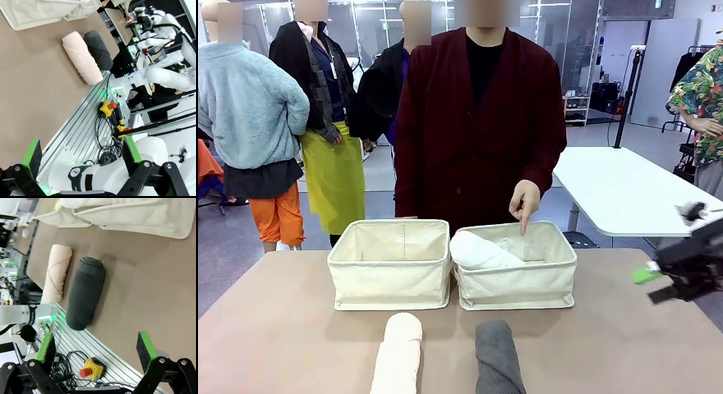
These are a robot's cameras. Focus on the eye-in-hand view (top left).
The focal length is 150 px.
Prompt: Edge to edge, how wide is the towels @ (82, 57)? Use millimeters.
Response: Roughly 75 mm

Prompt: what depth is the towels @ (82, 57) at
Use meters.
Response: Roughly 0.522 m

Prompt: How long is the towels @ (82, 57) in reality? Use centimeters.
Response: Roughly 21.1 cm

